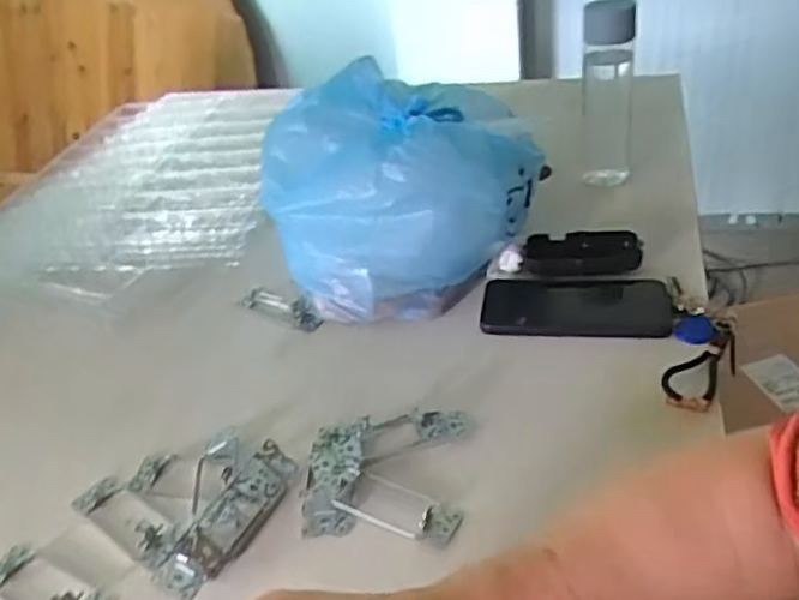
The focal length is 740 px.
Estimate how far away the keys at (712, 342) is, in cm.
63.0
